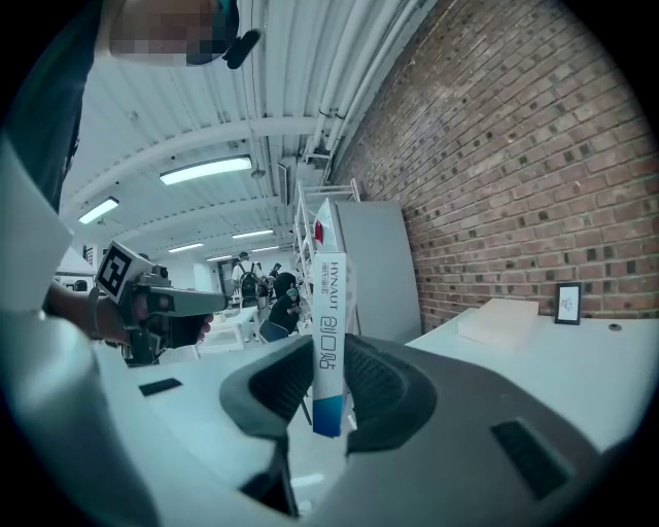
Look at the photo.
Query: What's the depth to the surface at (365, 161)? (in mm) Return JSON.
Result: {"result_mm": 1369}
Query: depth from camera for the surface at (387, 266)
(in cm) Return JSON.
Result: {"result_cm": 92.9}
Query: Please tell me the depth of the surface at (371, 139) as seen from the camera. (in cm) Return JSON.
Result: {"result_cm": 118.7}
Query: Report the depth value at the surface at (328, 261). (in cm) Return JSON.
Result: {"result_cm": 10.3}
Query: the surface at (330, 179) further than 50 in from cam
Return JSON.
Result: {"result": true}
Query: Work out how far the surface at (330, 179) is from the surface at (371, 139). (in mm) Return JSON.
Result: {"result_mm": 1186}
